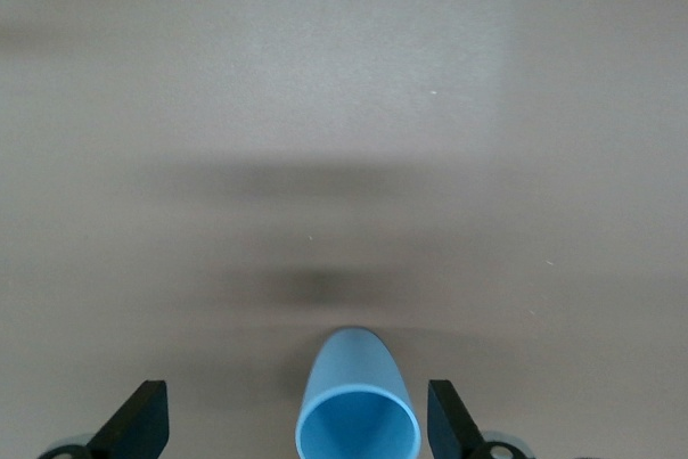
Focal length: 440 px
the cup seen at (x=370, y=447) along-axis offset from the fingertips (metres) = 0.143
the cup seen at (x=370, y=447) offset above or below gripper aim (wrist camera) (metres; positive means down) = 0.112
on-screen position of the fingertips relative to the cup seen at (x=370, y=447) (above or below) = above
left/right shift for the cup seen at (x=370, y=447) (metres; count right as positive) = 0.042
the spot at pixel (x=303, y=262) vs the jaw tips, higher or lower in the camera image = higher
